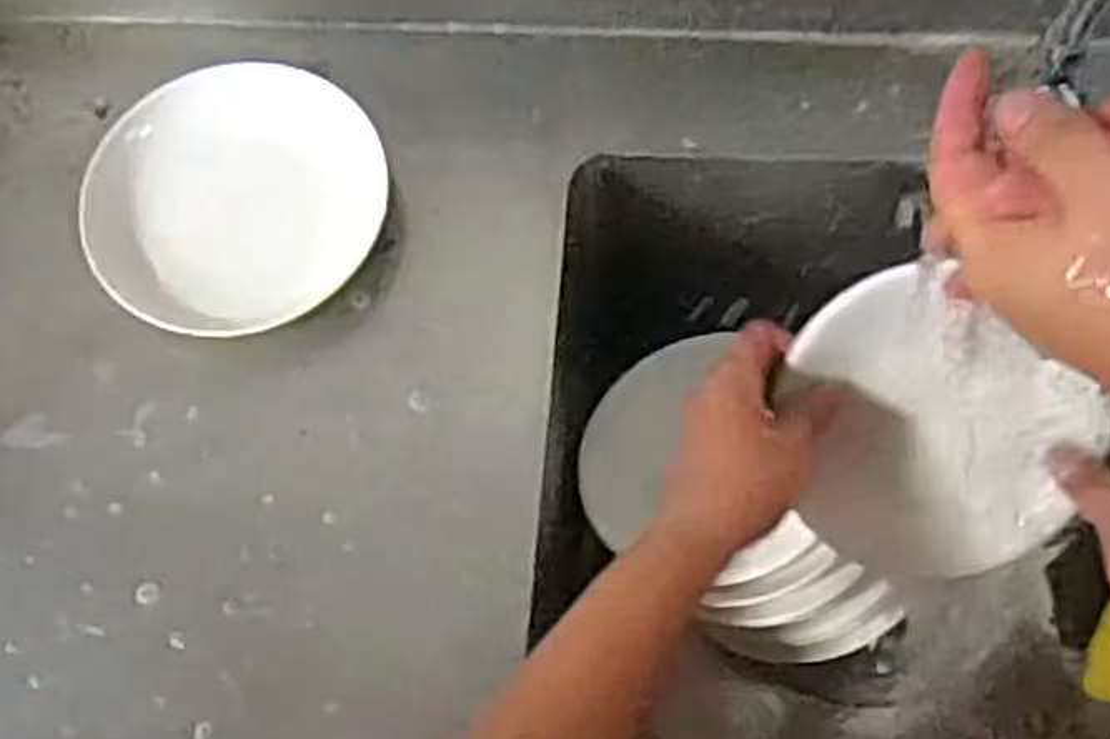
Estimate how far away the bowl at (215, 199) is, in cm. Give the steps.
Endpoints: (79, 197), (390, 197)
Real size ≈ 15.3 cm
Size in pixels = 390 - 79 = 311 px
Focal length ≈ 1190 px
Distance from the camera = focal length * real size / size in pixels = 1190 * 15.3 / 311 = 58.5 cm
